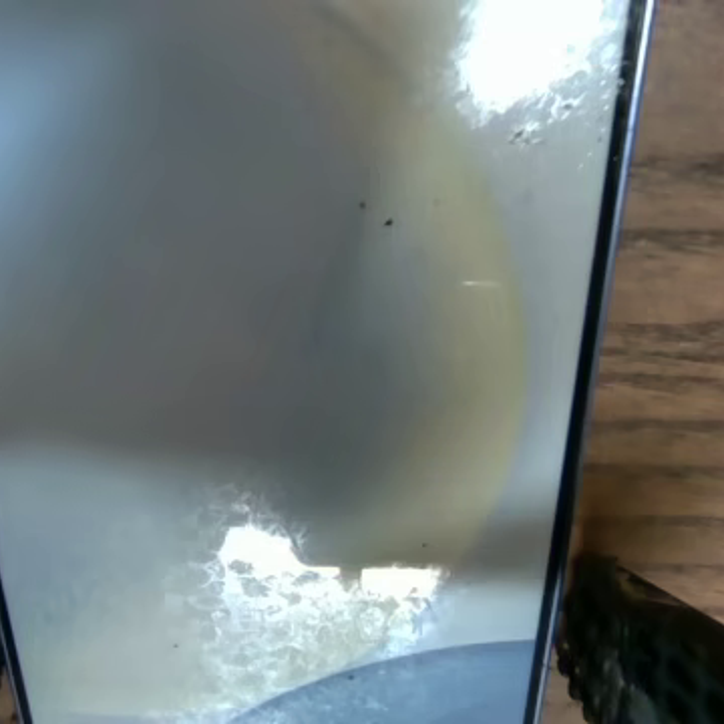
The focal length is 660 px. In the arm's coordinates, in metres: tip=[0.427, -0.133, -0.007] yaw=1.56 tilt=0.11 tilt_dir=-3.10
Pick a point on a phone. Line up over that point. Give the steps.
Phone: pixel (264, 200)
Spot straight below the gripper: (288, 594)
Gap right in the image ≈ -0.003 m
Gap up in the image ≈ 0.057 m
Image right, in the arm's axes = (cos(yaw), sin(yaw)) = (cos(1.56), sin(1.56)) = (0.011, 1.000)
Image up, in the arm's axes = (-sin(yaw), cos(yaw)) = (-1.000, 0.011)
Move = gap right × image right + gap up × image up = -0.003 × (0.011, 1.000) + 0.057 × (-1.000, 0.011) = (-0.057, -0.002) m
Goal = tip + move = (0.427, -0.133) + (-0.057, -0.002) = (0.370, -0.135) m
Distance to move = √((-0.057)² + (-0.002)²) = 0.057 m
Already lined up (within 0.02 m)? 0.057 ≥ 0.02, so no
